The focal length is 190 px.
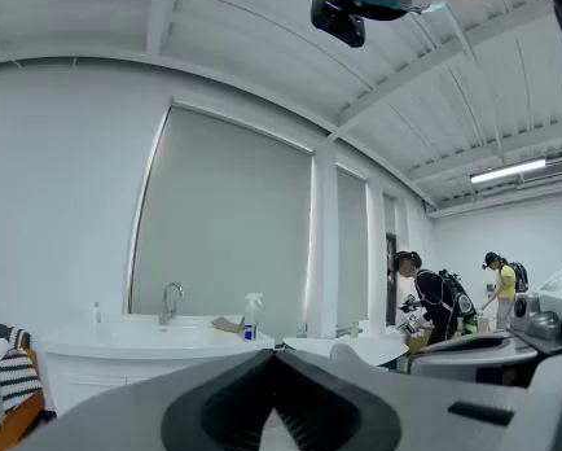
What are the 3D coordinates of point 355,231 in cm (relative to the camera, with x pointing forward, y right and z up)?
(241.7, 95.2, -5.9)

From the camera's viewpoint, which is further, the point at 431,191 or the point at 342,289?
the point at 431,191

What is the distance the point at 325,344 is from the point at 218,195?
148.8 cm

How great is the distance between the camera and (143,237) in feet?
3.958

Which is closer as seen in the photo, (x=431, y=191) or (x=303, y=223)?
(x=303, y=223)

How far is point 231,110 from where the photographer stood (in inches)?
67.85

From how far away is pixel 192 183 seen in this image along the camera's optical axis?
1491mm

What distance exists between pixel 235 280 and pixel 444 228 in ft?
12.891

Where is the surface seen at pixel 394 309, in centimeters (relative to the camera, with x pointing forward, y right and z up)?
(263.1, 180.3, -125.9)

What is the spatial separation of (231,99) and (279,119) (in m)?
0.507

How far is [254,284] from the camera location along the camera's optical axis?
5.168 feet

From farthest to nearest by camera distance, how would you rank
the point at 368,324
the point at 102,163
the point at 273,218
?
the point at 368,324 → the point at 273,218 → the point at 102,163

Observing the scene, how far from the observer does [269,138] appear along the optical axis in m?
2.029

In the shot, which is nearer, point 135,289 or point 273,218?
point 135,289

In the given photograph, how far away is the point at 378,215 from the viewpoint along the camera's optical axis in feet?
8.453

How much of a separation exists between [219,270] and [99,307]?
86.6cm

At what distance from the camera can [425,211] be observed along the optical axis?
11.332 feet

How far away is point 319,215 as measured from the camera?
2027mm

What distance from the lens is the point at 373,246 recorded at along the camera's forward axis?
8.232ft

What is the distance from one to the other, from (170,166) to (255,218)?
2.729ft

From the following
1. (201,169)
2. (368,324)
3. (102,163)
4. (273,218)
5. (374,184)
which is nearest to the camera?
(102,163)

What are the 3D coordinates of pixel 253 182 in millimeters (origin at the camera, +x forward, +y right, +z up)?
(1794, -254, 405)

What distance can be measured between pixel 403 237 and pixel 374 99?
2139 millimetres
